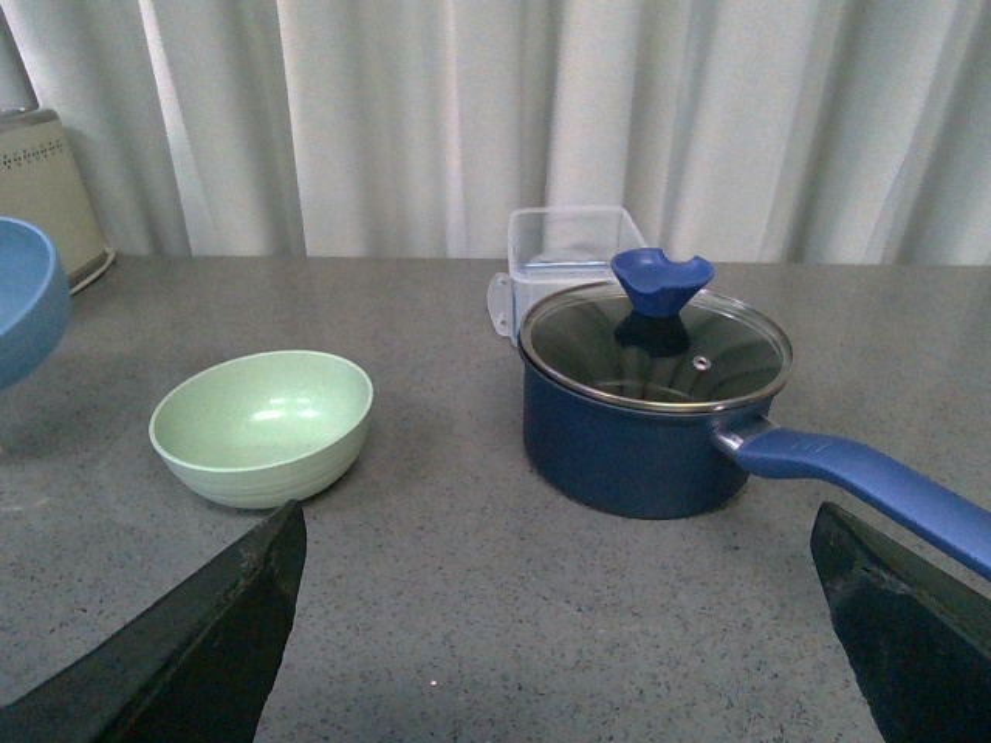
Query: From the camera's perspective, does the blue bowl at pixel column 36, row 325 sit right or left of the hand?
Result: left
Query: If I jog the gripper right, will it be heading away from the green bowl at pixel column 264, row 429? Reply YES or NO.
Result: YES
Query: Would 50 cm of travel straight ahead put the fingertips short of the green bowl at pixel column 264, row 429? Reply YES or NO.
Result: NO
